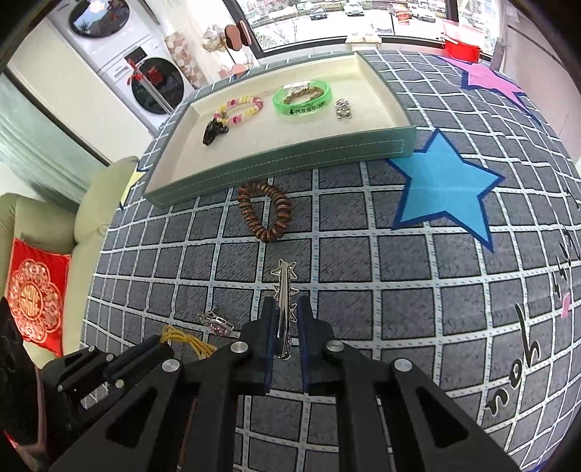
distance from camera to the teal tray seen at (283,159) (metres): 0.180
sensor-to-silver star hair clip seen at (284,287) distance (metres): 0.128
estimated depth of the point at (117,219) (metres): 0.293
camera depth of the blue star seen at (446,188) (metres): 0.144
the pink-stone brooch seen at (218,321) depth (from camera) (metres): 0.149
